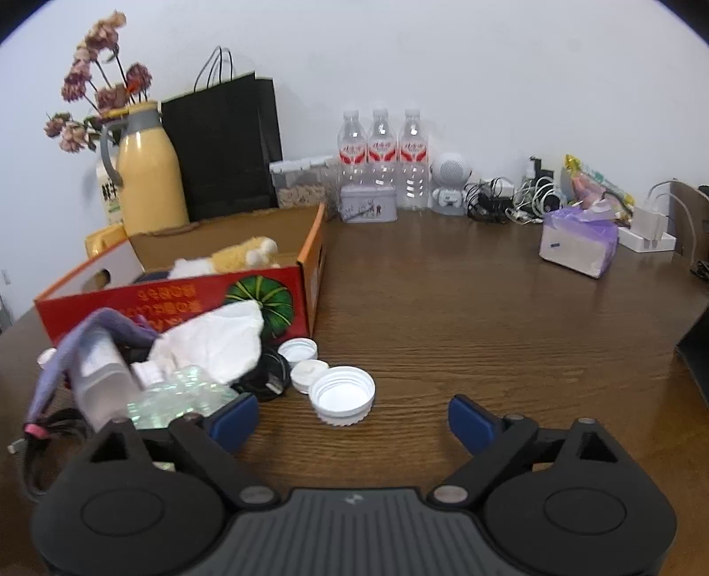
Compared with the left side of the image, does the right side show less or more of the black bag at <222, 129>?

less

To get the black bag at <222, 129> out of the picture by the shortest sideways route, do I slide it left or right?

left

